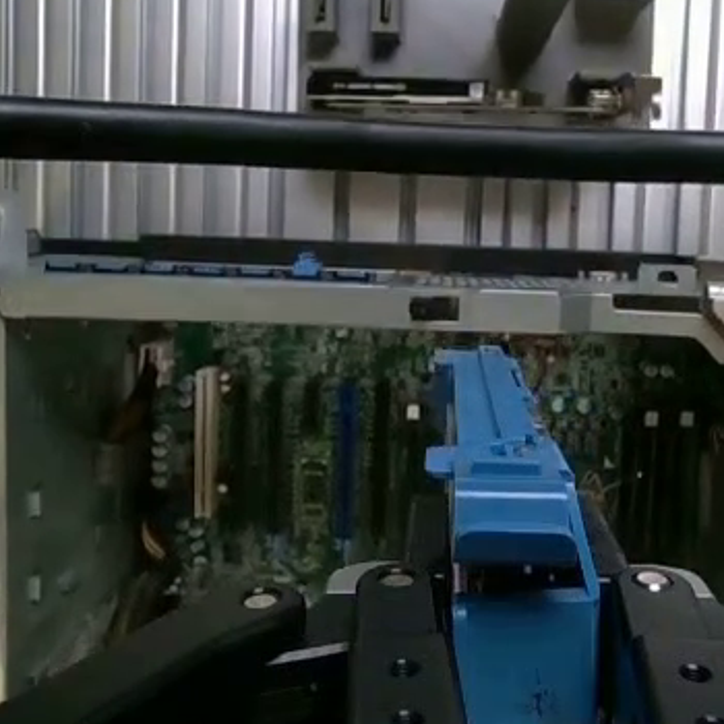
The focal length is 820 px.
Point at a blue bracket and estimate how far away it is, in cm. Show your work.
Location: (522, 638)
Endpoints: (454, 552), (585, 532)
Apparent size = √((585 − 454)² + (552 − 532)²) = 133 px
Real size ≈ 1.9 cm
Depth = focal length × real size ÷ apparent size = 820 × 1.9 ÷ 133 = 11.7 cm
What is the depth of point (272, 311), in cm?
32.4
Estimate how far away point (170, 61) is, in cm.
48.1
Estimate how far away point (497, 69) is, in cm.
47.2
